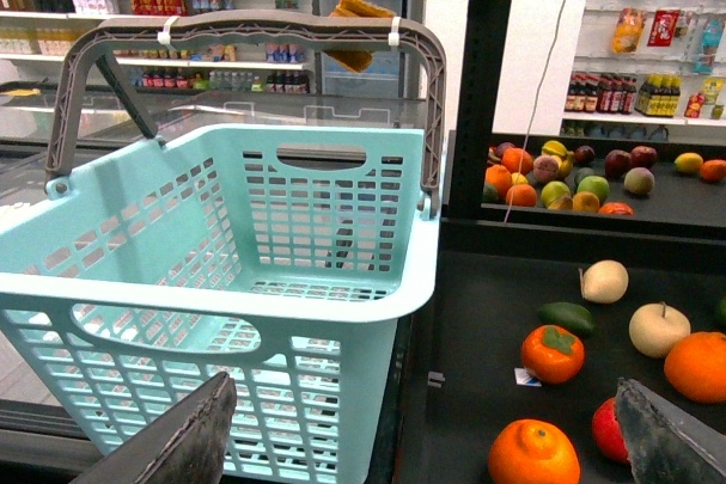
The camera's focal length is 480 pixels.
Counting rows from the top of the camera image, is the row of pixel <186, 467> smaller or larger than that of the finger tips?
Larger.
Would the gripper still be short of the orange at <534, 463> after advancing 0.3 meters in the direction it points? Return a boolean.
False
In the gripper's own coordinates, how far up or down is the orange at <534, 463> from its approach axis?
Down 31.1 centimeters.
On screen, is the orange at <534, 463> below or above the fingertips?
Below.
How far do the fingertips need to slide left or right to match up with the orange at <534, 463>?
Right 14.2 centimeters.
